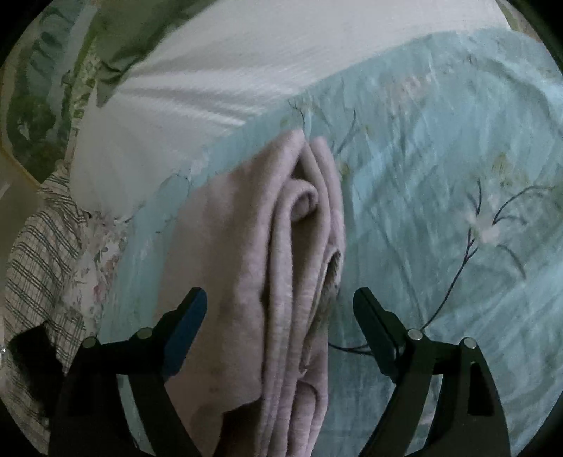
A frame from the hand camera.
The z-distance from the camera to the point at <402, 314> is 0.11 meters.
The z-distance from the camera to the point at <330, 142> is 0.21 meters.
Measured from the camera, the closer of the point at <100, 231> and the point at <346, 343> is the point at <346, 343>.
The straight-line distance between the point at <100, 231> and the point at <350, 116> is 0.85 meters.
